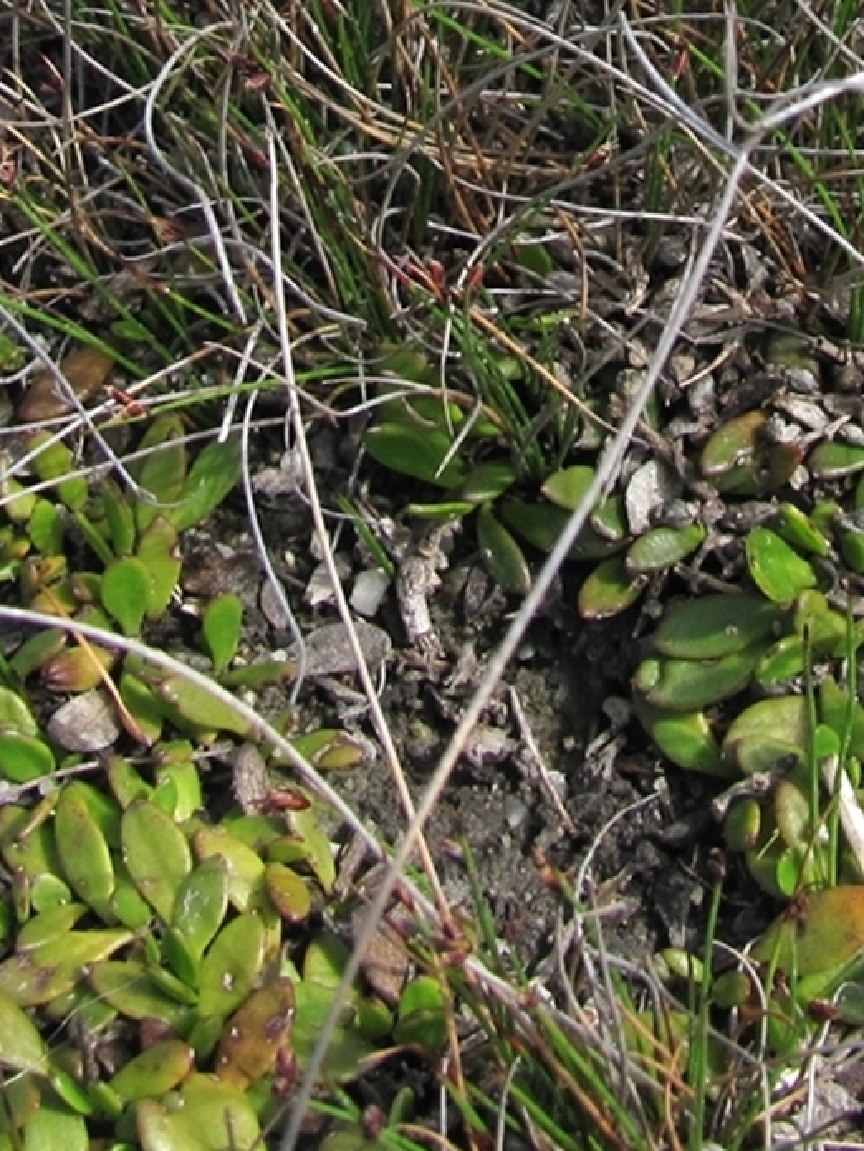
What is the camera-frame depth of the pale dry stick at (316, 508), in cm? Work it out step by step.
Opposite edges: (267, 124), (408, 819)
True span parallel to the image plane ≈ 7.4 cm
Apparent span = √((408 - 267)² + (819 - 124)²) = 709 px
Focal length ≈ 2460 px
Depth = focal length · true span / apparent span = 2460 · 7.4 / 709 = 25.7 cm
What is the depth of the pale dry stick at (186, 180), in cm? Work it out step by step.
Opposite edges: (211, 24), (242, 325)
True span parallel to the image plane ≈ 3.4 cm
Apparent span = √((242 - 211)² + (325 - 24)²) = 303 px
Depth = focal length · true span / apparent span = 2460 · 3.4 / 303 = 27.6 cm
